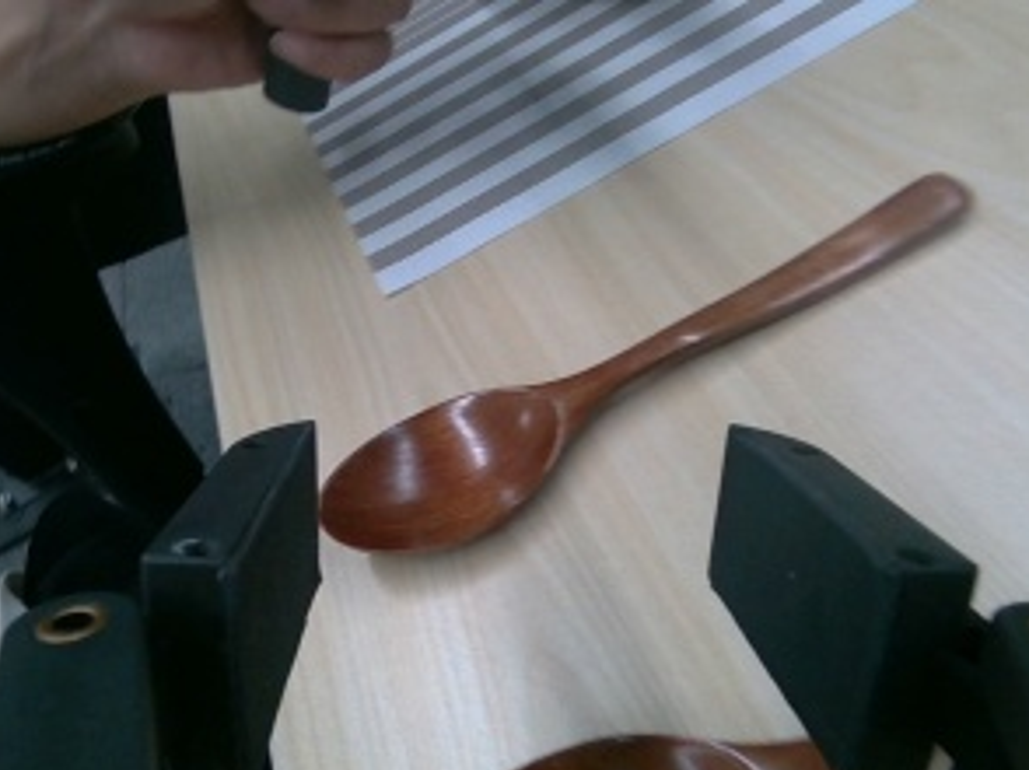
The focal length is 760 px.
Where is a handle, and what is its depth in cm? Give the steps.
Location: (925, 204)
Opposite edges: (569, 410), (959, 189)
Size in pixels = √((959 − 569)² + (410 − 189)²) = 448 px
Real size ≈ 11.3 cm
Depth = focal length × real size / size in pixels = 760 × 11.3 / 448 = 19.2 cm
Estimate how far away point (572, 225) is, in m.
0.25
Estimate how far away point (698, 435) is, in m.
0.19
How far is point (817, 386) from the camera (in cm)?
18.3
